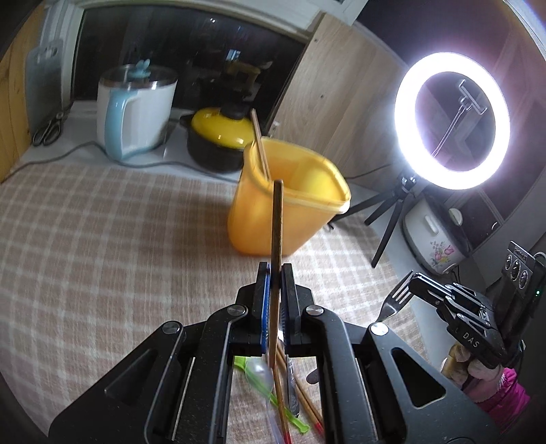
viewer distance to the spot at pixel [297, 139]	51.3 centimetres.
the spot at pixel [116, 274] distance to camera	20.3 centimetres.
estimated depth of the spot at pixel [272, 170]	31.5 centimetres.
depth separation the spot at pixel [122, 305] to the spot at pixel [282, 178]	14.6 centimetres.
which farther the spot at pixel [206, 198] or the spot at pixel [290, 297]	The spot at pixel [206, 198].
